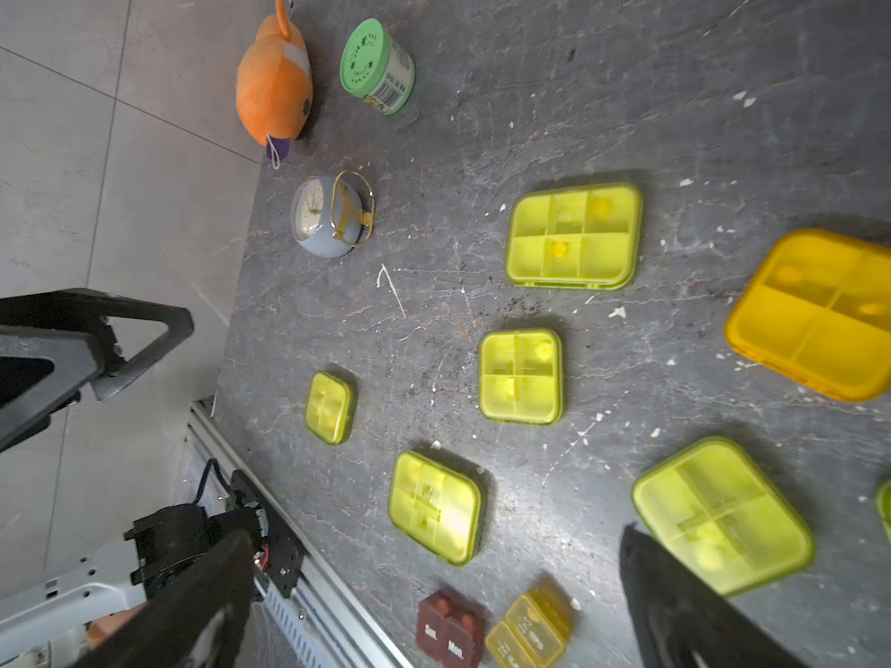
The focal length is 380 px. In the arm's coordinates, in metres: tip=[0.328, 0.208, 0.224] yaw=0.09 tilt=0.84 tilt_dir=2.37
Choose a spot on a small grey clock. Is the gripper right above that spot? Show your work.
Small grey clock: pixel (329, 217)
Where the gripper would land: (626, 448)
Gap right in the image ≈ -0.273 m
Gap up in the image ≈ 0.212 m
Image right, in the arm's axes = (cos(yaw), sin(yaw)) = (cos(0.09), sin(0.09)) = (0.996, 0.090)
Image up, in the arm's axes = (-sin(yaw), cos(yaw)) = (-0.090, 0.996)
Move = gap right * image right + gap up * image up = -0.273 * (0.996, 0.090) + 0.212 * (-0.090, 0.996) = (-0.291, 0.187) m
Target = tip + move = (0.328, 0.208) + (-0.291, 0.187) = (0.037, 0.395) m
Distance to move = sqrt((-0.291)^2 + 0.187^2) = 0.346 m
Lined up (within 0.02 m)? 0.346 >= 0.02, so no
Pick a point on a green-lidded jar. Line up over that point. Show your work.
Green-lidded jar: pixel (377, 67)
Where the gripper would land: (626, 448)
Gap right in the image ≈ -0.198 m
Gap up in the image ≈ 0.339 m
Image right, in the arm's axes = (cos(yaw), sin(yaw)) = (cos(0.09), sin(0.09)) = (0.996, 0.090)
Image up, in the arm's axes = (-sin(yaw), cos(yaw)) = (-0.090, 0.996)
Move = gap right * image right + gap up * image up = -0.198 * (0.996, 0.090) + 0.339 * (-0.090, 0.996) = (-0.228, 0.320) m
Target = tip + move = (0.328, 0.208) + (-0.228, 0.320) = (0.100, 0.528) m
Distance to move = sqrt((-0.228)^2 + 0.320^2) = 0.393 m
Lined up before moving (within 0.02 m)? 0.393 >= 0.02, so no
